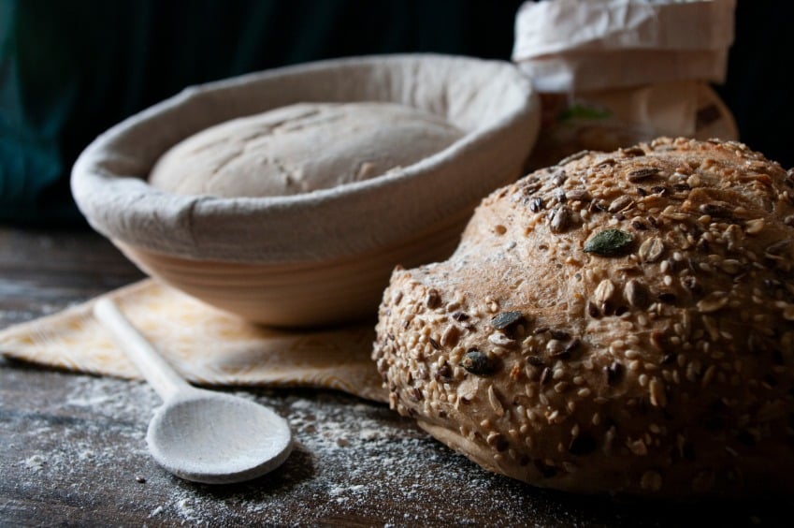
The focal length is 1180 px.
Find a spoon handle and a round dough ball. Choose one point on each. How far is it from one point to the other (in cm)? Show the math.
Spoon handle: pixel (139, 350), depth ≈ 55.6 cm
Round dough ball: pixel (300, 150), depth ≈ 57.2 cm
Offset in the image plane ≈ 12.1 cm
Depth offset = 57.2 − 55.6 = 1.6 cm
Total distance = √(offset in the image plane² + depth offset²) = √(12.1² + 1.6²) = 12.2 cm
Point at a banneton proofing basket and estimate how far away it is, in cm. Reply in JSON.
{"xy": [325, 223], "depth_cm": 52.4}
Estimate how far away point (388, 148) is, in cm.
57.2
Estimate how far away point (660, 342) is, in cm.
41.6
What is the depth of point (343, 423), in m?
0.51
